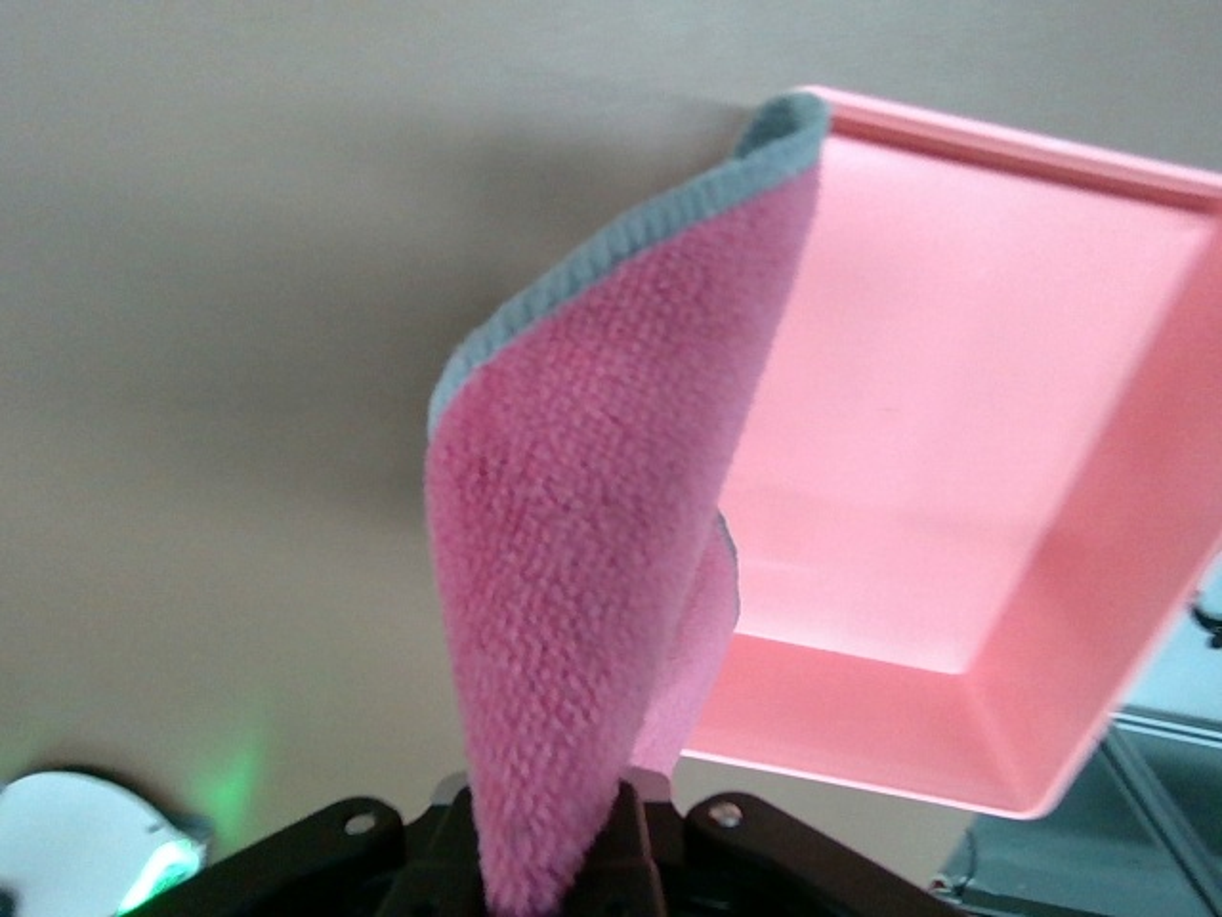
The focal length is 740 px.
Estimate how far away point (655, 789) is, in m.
0.13
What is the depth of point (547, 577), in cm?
12.7
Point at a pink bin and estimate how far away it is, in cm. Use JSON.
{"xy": [955, 383], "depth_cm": 39.0}
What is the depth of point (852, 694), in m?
0.45
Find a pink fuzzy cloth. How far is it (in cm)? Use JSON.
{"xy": [594, 518], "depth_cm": 13.0}
